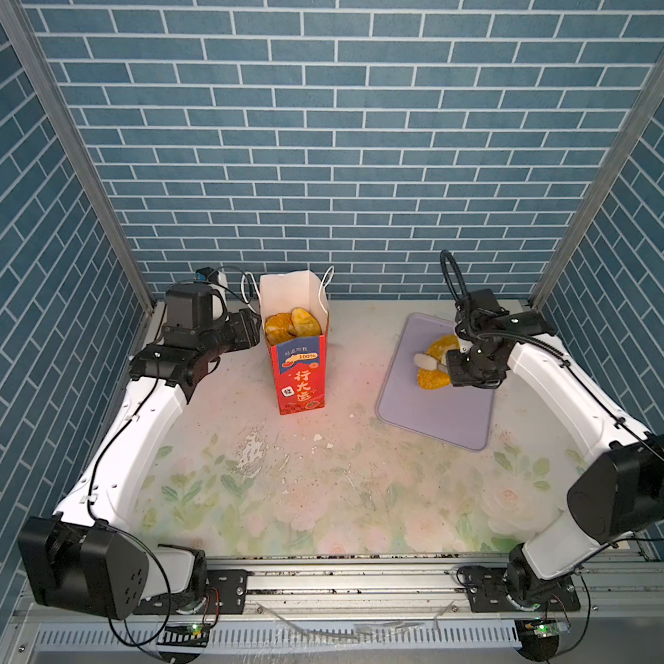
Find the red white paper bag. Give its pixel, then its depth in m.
(292, 307), 1.025 m
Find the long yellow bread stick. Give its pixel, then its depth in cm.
(302, 323), 98.7 cm
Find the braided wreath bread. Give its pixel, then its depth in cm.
(276, 332), 96.5 cm
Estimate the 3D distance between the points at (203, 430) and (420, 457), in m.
0.51
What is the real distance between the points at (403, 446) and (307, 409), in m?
0.24
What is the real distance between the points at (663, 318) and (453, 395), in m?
0.45
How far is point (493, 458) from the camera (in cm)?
92.7
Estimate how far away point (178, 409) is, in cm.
52.8
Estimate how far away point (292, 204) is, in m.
1.04
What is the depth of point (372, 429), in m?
0.97
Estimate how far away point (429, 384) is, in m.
0.96
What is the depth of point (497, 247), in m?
1.14
